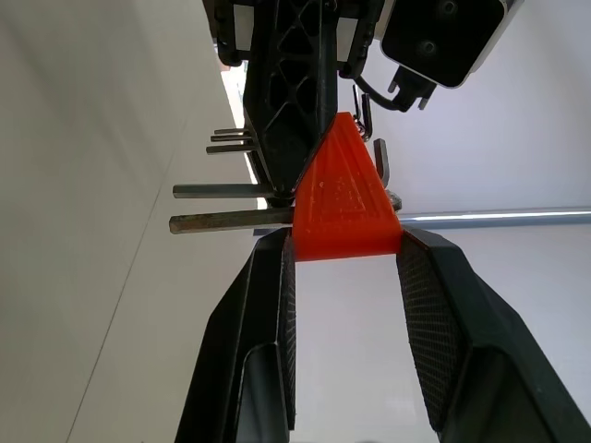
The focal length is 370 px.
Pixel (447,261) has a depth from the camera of 73mm.
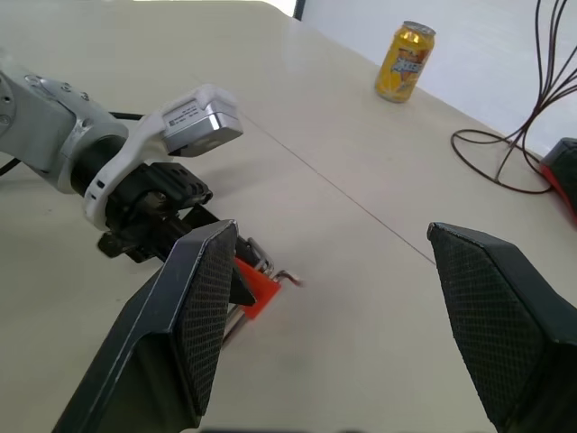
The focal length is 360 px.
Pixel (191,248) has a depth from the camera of 78mm.
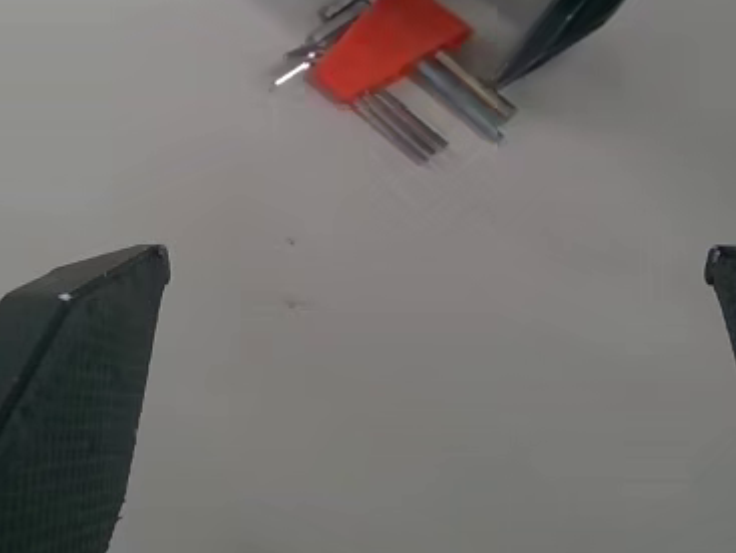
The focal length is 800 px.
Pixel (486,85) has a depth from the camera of 235mm.
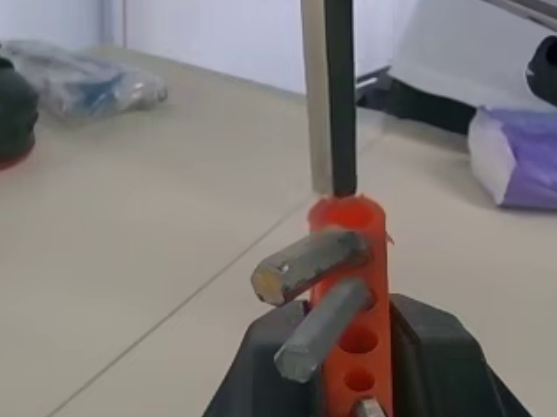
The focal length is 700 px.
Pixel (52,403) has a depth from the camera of 317mm.
